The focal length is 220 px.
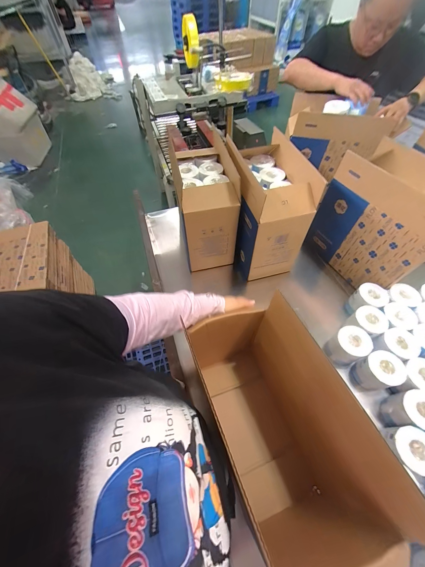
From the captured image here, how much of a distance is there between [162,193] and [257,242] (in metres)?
2.004

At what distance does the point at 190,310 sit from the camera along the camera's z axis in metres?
0.499

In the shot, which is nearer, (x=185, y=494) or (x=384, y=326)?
(x=185, y=494)

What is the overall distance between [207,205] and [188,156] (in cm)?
31.0

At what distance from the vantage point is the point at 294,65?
0.992m

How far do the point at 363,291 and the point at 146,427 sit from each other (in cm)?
86.7

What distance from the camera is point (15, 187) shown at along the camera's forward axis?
2.020 m

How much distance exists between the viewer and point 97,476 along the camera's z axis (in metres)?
0.177

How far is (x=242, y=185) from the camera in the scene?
28.57 inches

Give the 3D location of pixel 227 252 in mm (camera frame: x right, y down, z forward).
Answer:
(65, -135, 971)

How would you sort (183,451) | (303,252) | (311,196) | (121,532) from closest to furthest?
1. (121,532)
2. (183,451)
3. (311,196)
4. (303,252)

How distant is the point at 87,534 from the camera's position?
15.7 cm

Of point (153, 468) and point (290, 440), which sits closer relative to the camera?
point (153, 468)

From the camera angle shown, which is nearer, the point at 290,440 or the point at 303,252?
the point at 290,440

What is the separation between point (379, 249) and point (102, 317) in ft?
2.971

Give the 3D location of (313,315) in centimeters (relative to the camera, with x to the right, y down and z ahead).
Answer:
(50.3, 15.9, 110.0)

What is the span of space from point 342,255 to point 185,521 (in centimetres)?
99.3

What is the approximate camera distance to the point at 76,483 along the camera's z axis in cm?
16.4

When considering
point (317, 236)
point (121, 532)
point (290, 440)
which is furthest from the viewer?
point (317, 236)

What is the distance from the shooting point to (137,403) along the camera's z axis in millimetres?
221

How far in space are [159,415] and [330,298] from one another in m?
1.024

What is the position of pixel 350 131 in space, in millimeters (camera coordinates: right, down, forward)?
(608, -672, 979)

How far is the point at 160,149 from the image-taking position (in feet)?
6.866
